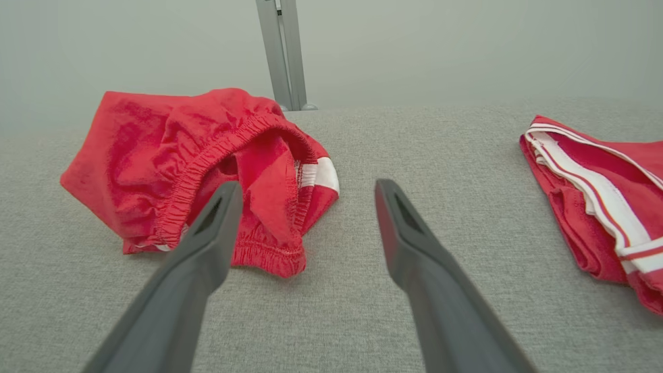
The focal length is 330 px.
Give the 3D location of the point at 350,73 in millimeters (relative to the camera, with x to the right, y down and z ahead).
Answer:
(40, -242, 711)

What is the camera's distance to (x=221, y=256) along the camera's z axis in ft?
0.273

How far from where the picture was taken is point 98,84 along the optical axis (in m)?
0.753

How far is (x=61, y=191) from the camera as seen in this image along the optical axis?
32.8cm

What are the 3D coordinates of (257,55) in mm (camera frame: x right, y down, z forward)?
(-161, -283, 695)

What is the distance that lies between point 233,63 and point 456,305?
0.742m

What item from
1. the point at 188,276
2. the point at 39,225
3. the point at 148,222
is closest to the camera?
the point at 188,276

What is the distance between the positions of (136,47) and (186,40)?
0.125 m

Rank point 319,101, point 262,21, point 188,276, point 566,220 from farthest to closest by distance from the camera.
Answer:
point 319,101 > point 262,21 > point 566,220 > point 188,276

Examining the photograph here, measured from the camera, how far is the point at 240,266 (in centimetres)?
24.5

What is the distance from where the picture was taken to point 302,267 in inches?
8.47

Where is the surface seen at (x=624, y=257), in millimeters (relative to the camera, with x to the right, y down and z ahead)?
(169, 41, 210)

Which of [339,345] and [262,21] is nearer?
[339,345]

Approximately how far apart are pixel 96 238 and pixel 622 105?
0.605 meters

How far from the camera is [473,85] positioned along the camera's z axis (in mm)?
714

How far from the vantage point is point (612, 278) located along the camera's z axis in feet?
0.734

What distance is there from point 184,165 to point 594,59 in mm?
783

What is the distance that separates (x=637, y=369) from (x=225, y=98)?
30.6 centimetres

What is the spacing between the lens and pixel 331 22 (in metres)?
0.646

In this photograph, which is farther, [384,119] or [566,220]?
[384,119]

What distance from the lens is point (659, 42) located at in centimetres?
64.1

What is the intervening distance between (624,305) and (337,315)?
17.1 centimetres

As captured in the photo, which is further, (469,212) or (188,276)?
(469,212)
